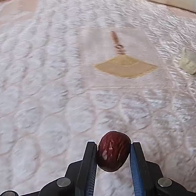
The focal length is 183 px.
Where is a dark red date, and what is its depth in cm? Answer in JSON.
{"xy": [113, 154], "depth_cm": 11.2}
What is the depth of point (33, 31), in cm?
27.2
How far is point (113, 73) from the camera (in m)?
0.22
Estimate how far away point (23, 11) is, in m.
0.33
